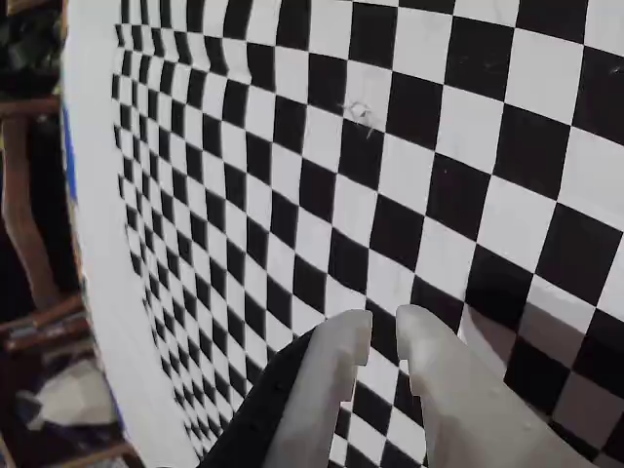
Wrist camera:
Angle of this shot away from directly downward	55°
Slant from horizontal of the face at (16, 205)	88°
